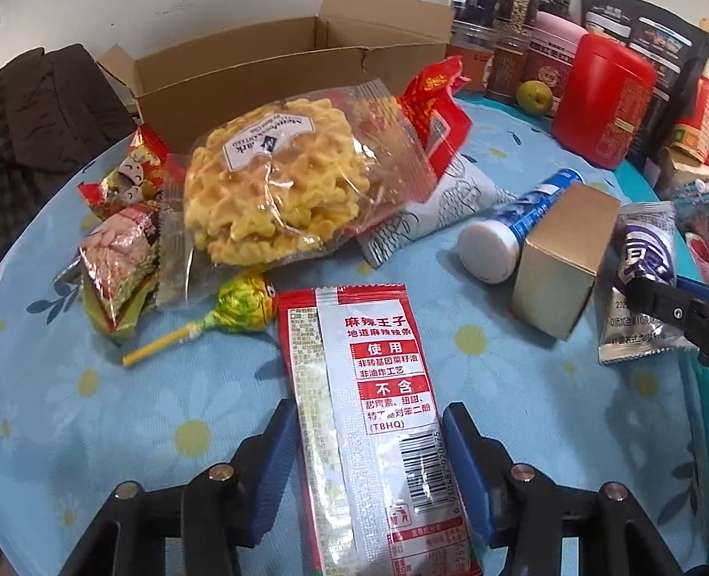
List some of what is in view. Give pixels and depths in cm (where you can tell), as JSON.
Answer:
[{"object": "lollipop", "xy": [239, 312], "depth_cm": 13.2}, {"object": "blue tube", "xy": [522, 225]}, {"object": "silver packet", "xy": [641, 258], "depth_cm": 13.1}, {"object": "white pouch", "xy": [440, 209], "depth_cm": 17.3}, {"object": "long red snack packet", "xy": [370, 388], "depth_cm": 11.9}, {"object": "open cardboard box", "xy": [272, 79], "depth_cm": 16.7}]

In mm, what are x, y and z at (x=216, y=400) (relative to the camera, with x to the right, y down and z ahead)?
(-57, 44, 122)

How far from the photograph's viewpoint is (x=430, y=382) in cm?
12.3

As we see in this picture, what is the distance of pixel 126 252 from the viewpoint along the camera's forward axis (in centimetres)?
12.1

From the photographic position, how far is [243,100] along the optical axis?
16.9 cm

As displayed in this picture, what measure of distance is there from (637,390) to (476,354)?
0.330 feet

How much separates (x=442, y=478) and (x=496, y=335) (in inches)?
2.92

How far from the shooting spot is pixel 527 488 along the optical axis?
6.1cm

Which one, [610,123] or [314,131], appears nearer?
[314,131]

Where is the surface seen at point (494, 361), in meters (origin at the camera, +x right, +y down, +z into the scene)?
(0.062, 0.032, 0.137)

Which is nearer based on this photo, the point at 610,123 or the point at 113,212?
the point at 113,212

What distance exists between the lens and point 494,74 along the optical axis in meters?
0.367

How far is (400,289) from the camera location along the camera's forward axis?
0.150 meters

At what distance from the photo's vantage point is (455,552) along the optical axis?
8.2 centimetres

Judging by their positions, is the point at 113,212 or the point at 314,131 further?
the point at 113,212

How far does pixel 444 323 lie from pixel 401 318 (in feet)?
0.078

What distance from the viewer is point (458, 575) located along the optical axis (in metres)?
0.076

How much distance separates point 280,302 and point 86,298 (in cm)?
8.9
